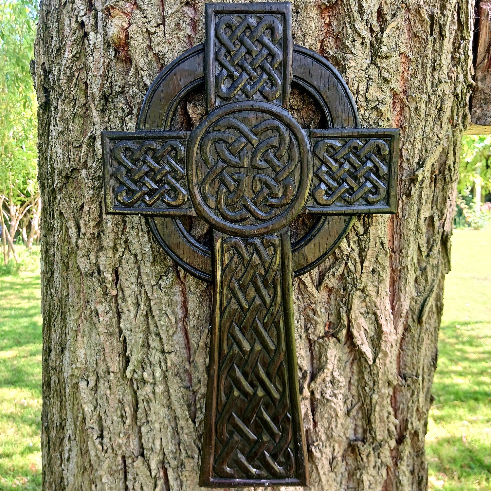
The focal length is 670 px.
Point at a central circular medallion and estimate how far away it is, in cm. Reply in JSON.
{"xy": [249, 168], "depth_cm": 62.4}
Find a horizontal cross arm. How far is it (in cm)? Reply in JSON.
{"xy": [146, 173], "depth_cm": 63.3}
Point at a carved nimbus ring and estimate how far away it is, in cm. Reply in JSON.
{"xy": [194, 79], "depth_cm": 62.2}
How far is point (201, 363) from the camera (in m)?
0.669
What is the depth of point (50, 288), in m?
0.736
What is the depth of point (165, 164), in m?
0.629
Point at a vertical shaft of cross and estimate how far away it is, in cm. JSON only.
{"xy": [253, 366], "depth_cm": 63.8}
